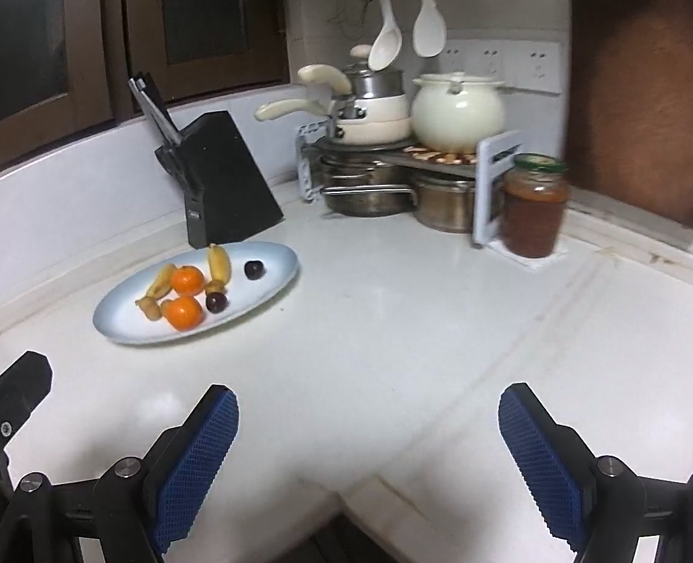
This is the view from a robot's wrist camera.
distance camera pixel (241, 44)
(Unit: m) 0.677 m
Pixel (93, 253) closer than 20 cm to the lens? No
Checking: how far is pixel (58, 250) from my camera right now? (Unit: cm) 53.3 cm
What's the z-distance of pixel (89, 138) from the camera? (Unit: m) 0.508 m
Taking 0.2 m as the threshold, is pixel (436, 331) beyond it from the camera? Yes
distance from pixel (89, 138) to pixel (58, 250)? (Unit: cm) 20.2 cm
